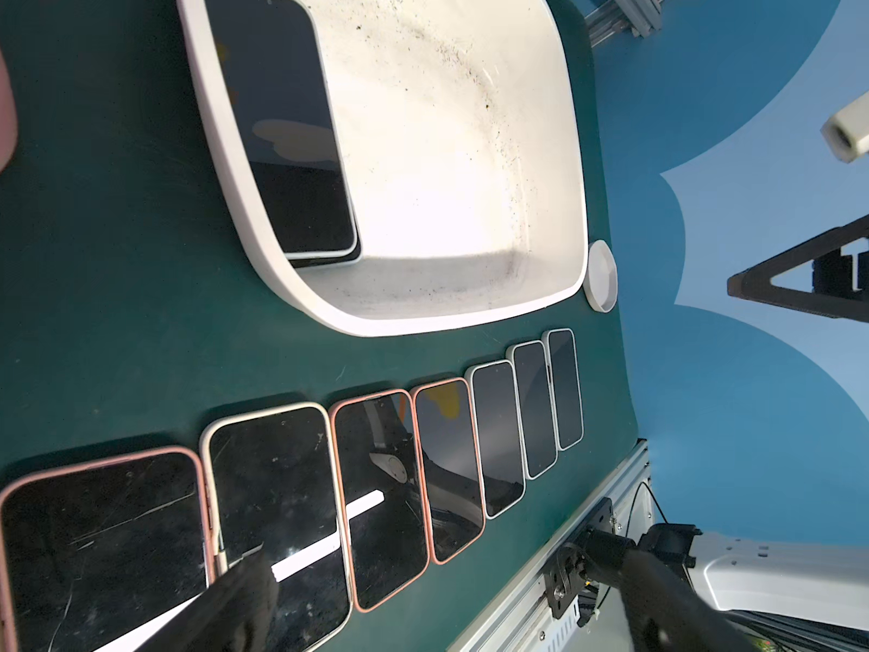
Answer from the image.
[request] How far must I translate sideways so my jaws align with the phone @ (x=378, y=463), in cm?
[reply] Maybe 5.6 cm to the left.
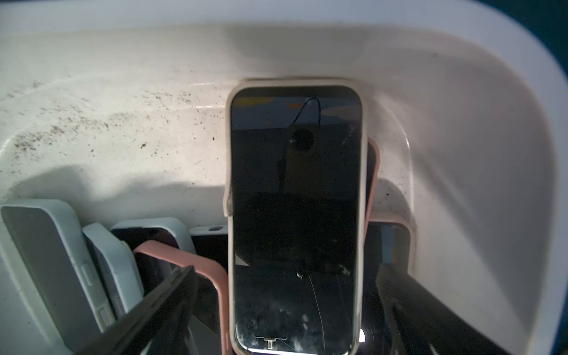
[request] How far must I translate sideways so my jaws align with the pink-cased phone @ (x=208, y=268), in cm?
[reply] Maybe 5.3 cm to the left.
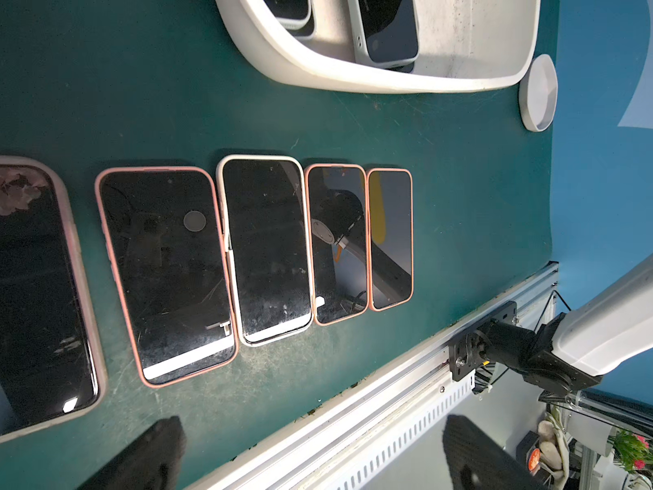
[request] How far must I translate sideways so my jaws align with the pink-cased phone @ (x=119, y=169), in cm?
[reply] Maybe 12.9 cm to the left.
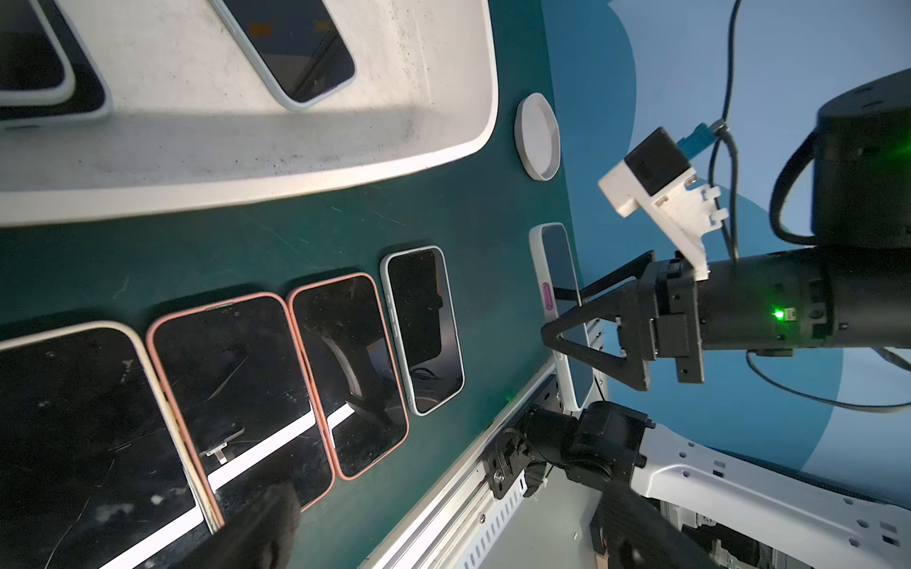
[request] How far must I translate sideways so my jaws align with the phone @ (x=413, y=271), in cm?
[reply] Maybe 3.6 cm to the left.
